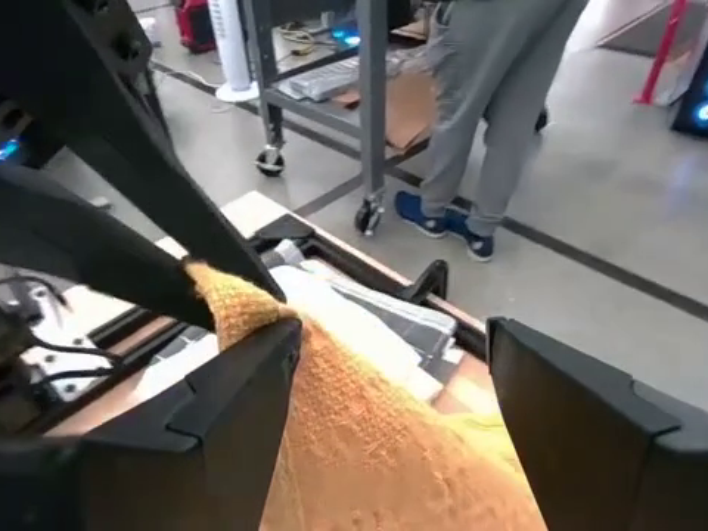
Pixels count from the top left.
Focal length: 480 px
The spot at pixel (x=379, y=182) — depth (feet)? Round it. 6 ft
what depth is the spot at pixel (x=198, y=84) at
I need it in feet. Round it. 10 ft
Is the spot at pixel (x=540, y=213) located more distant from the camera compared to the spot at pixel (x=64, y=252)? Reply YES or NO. YES
